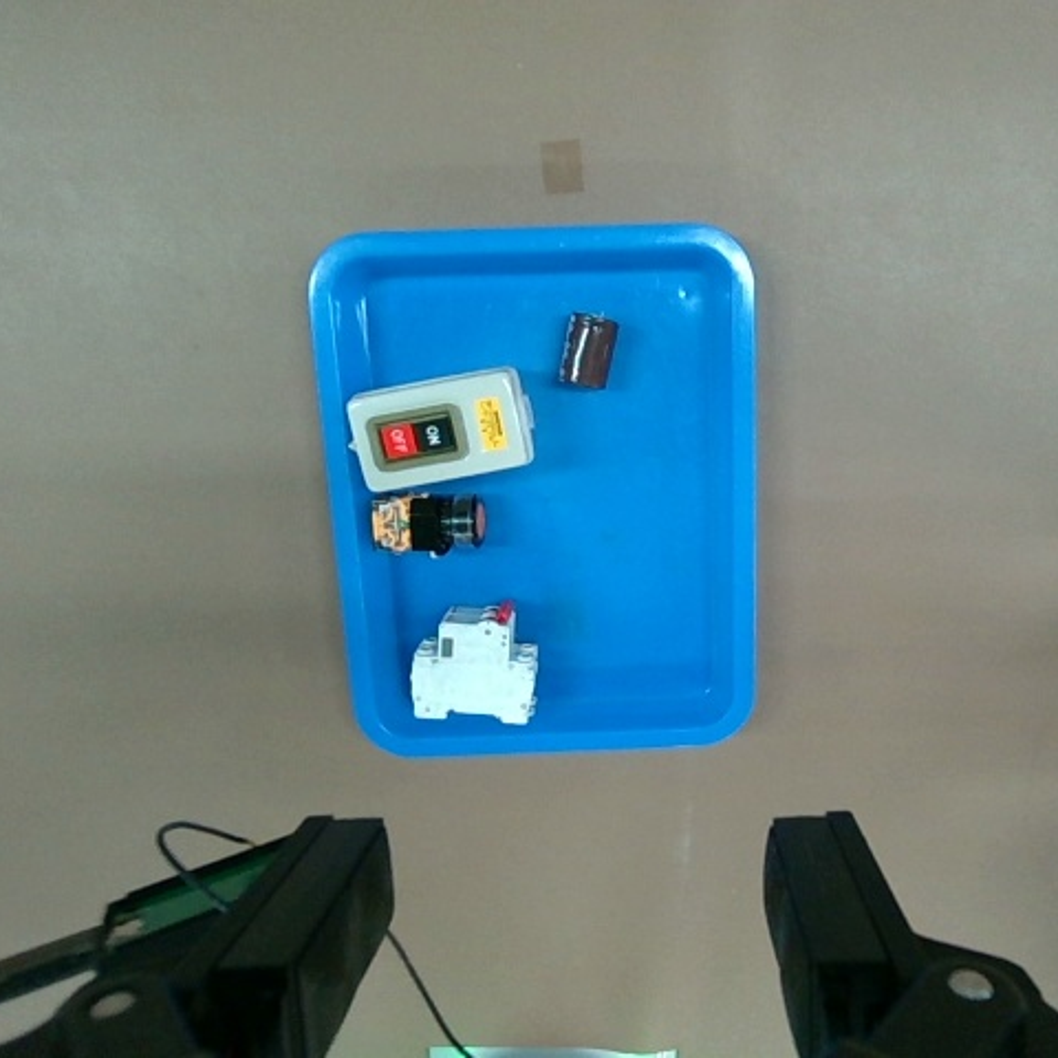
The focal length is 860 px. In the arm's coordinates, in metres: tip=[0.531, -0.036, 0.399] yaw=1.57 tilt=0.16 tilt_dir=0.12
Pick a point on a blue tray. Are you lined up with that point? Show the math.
Blue tray: at (618, 545)
Going straight down, the gripper lands at: (604, 480)
Error right in the picture ≈ 0.008 m
Error up in the picture ≈ -0.044 m
Picture right, in the arm's axes = (cos(yaw), sin(yaw)) = (cos(1.57), sin(1.57)) = (0.001, 1.000)
Picture up, in the arm's axes = (-sin(yaw), cos(yaw)) = (-1.000, 0.001)
Move = error right · picture right + error up · picture up = 0.008 · (0.001, 1.000) + (-0.044) · (-1.000, 0.001) = (0.044, 0.008) m
New position = tip + move = (0.531, -0.036) + (0.044, 0.008) = (0.575, -0.028) m
Length of the move = √(0.044² + 0.008²) = 0.045 m
Lined up (within 0.02 m)? 0.045 ≥ 0.02, so no
